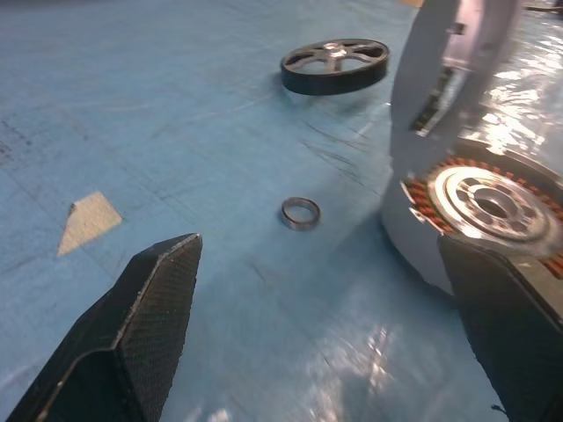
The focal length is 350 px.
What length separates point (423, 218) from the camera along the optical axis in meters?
0.136

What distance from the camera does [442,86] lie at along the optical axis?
0.392ft

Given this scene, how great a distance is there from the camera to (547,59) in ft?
1.361

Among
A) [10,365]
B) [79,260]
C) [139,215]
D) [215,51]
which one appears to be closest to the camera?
[10,365]

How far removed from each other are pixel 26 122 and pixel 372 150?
0.211m

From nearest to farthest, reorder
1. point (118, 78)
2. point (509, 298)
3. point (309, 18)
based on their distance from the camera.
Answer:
point (509, 298) < point (118, 78) < point (309, 18)

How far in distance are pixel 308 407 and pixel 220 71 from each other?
25.1 centimetres

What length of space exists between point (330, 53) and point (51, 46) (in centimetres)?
22.6

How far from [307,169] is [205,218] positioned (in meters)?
0.068

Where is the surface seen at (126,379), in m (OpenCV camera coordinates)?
(-0.027, 0.029, 0.060)

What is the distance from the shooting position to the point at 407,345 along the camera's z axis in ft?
0.426

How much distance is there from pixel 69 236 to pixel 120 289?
3.87 inches

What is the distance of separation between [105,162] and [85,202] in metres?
0.032

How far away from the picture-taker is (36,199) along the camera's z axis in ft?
0.526

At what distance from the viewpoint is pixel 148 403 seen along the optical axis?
0.067 metres

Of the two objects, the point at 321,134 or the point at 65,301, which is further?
the point at 321,134

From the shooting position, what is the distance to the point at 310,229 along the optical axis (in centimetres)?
16.6

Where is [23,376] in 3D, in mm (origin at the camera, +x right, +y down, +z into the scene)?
(-81, 51, 107)

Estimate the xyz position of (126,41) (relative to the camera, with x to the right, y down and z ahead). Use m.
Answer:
(-0.137, -0.151, 0.300)

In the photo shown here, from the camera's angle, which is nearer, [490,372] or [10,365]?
[490,372]

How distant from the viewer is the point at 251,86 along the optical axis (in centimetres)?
26.6

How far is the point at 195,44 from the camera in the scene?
31.4 cm

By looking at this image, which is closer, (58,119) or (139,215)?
(139,215)
